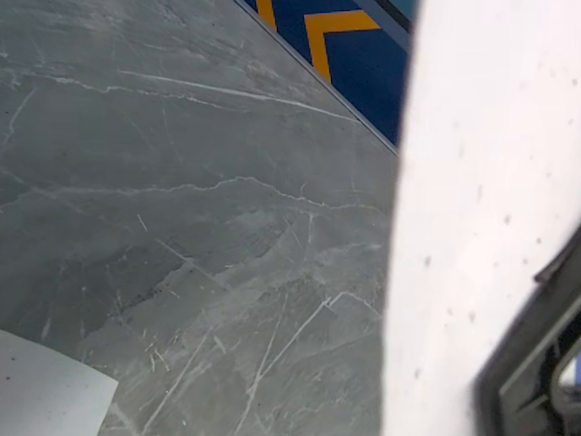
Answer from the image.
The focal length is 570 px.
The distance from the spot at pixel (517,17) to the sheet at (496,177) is 22 millimeters.
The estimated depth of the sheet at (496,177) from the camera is 86 millimeters.
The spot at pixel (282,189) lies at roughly 440 millimeters from the camera.
